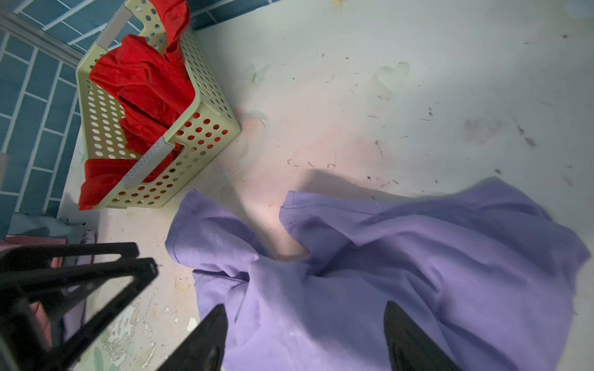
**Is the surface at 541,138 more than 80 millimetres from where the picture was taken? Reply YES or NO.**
YES

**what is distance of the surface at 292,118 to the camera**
274 millimetres

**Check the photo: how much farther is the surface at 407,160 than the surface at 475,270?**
60 millimetres

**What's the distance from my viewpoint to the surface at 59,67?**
527 millimetres

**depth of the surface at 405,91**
224 millimetres

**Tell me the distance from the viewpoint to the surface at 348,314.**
136 millimetres

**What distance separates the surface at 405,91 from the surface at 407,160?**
73 millimetres

